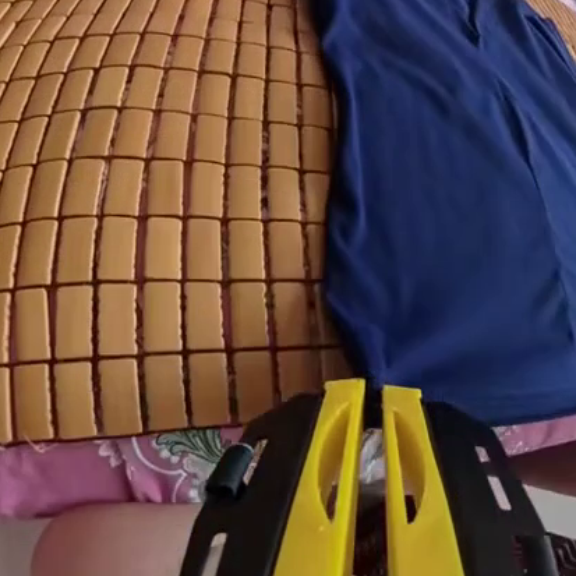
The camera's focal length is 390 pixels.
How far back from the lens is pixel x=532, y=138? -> Its depth is about 415 millimetres.
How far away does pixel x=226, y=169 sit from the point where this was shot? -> About 302 millimetres.
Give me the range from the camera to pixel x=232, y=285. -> It's roughly 272 millimetres from the lens.
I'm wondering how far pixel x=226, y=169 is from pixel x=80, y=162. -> About 109 millimetres, straight-line.
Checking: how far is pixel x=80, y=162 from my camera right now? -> Approximately 270 millimetres.
